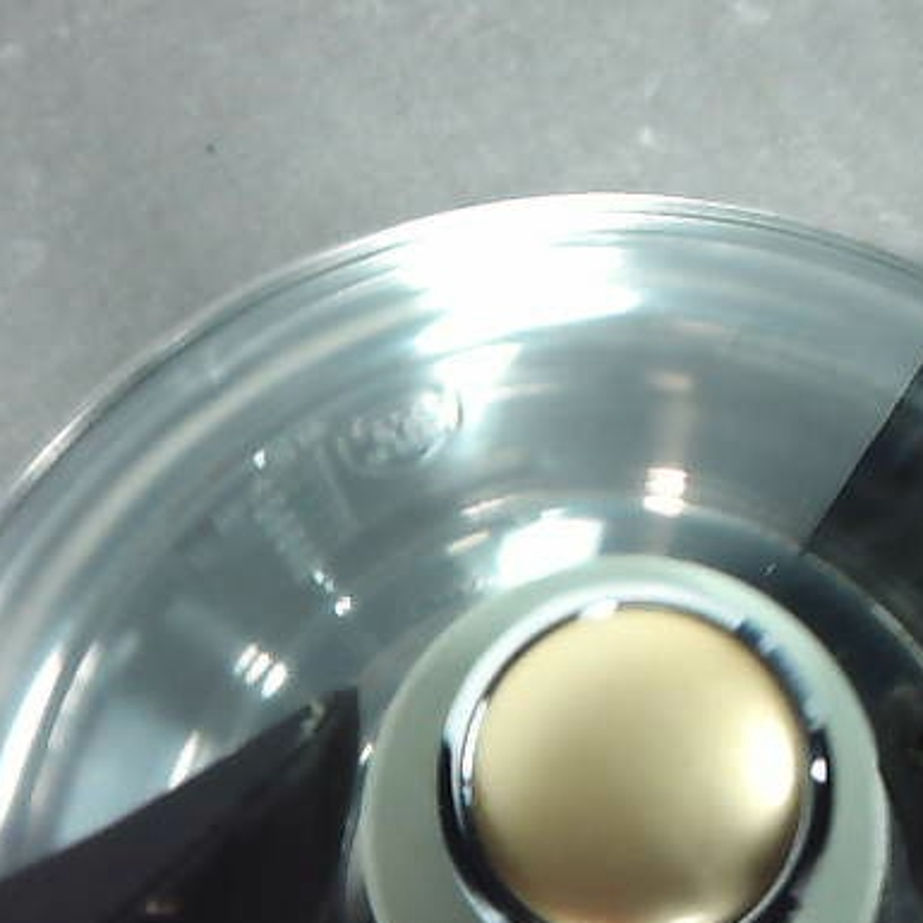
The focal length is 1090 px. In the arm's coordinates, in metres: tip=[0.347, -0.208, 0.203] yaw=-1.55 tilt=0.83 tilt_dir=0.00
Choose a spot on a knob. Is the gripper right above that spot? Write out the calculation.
Knob: at (631, 789)
Where the gripper would land: (624, 720)
Offset right in the image ≈ 0.001 m
Offset up in the image ≈ -0.009 m
Image right, in the arm's axes = (cos(yaw), sin(yaw)) = (cos(-1.55), sin(-1.55)) = (0.021, -1.000)
Image up, in the arm's axes = (-sin(yaw), cos(yaw)) = (1.000, 0.021)
Move = offset right * image right + offset up * image up = 0.001 * (0.021, -1.000) + (-0.009) * (1.000, 0.021) = (-0.009, -0.001) m
Goal = tip + move = (0.347, -0.208) + (-0.009, -0.001) = (0.338, -0.209) m
Length of the move = sqrt((-0.009)^2 + (-0.001)^2) = 0.009 m
Lined up (within 0.02 m)? 0.009 < 0.02, so yes
